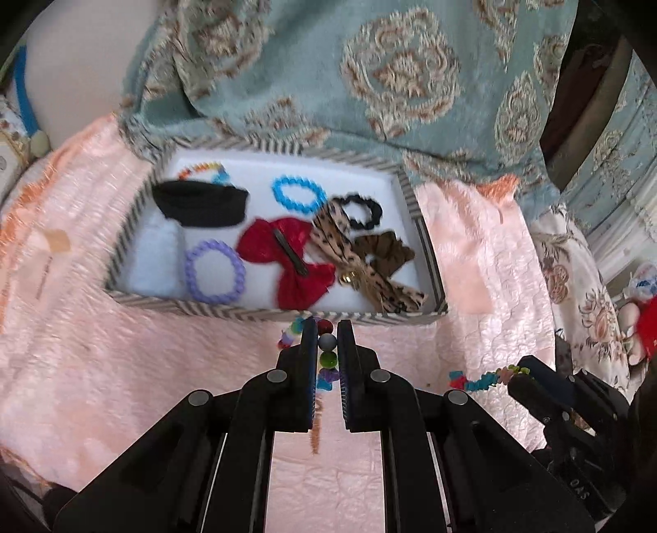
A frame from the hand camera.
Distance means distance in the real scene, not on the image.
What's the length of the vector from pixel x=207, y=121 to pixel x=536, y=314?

Roughly 618 millimetres.

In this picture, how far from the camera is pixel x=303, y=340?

Roughly 101 millimetres.

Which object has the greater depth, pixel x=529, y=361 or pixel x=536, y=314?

Pixel x=536, y=314.

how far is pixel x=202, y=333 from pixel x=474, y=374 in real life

Roughly 288 millimetres.

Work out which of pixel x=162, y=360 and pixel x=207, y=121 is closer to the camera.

Pixel x=162, y=360.

